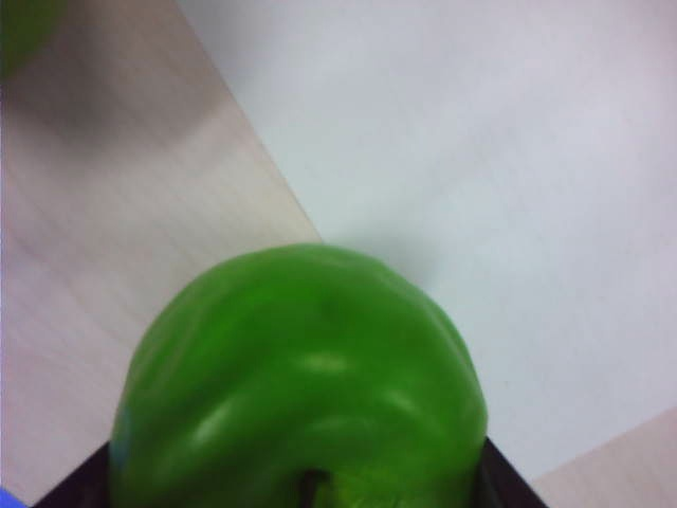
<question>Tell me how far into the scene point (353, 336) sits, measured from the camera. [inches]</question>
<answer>about 3.3 in</answer>
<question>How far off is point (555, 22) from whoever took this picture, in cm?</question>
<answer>about 12.7 cm</answer>
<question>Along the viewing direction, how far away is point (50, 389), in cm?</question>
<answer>about 14.6 cm</answer>
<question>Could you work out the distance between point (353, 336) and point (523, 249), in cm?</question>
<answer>about 8.3 cm</answer>
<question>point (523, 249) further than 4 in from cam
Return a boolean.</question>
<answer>true</answer>
